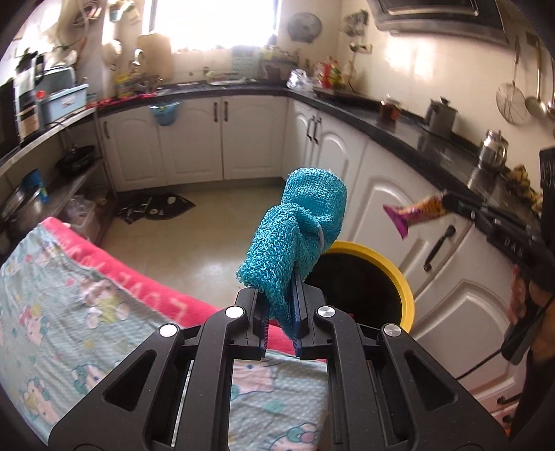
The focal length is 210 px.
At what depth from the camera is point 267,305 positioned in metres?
0.087

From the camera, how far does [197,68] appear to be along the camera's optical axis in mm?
1322

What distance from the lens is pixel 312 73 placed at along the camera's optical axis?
1462 mm

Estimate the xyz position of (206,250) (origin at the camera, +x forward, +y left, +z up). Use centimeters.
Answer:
(109.1, 37.8, -15.6)

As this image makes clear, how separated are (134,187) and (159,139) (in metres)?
0.427

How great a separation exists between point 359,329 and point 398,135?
525mm

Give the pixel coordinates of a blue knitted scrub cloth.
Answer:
[298,228]

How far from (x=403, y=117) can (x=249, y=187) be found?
114.2 cm

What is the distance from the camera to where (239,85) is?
1.158 meters

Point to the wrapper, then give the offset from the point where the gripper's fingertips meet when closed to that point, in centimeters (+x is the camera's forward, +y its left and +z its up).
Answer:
(413, 213), offset (3.2, -12.1, 4.1)

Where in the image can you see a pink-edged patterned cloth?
(69, 305)

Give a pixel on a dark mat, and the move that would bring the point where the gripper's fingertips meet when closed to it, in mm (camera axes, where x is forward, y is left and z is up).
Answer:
(156, 207), offset (1165, 819, 123)

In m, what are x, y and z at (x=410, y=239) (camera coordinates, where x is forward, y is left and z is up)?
(0.442, -0.322, -0.044)

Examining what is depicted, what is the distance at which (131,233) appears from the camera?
1.103 meters

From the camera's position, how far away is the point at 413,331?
41.3 centimetres

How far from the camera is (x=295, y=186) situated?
0.183 meters

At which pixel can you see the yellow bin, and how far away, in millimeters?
(399,273), 401 millimeters

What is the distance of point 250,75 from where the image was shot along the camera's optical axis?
143.4 cm

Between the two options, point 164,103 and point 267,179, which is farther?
point 267,179

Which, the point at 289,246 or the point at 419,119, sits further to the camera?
the point at 419,119

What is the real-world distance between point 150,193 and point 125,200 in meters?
0.213

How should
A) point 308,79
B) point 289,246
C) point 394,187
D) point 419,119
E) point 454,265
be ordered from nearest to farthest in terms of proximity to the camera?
point 289,246 → point 454,265 → point 394,187 → point 419,119 → point 308,79
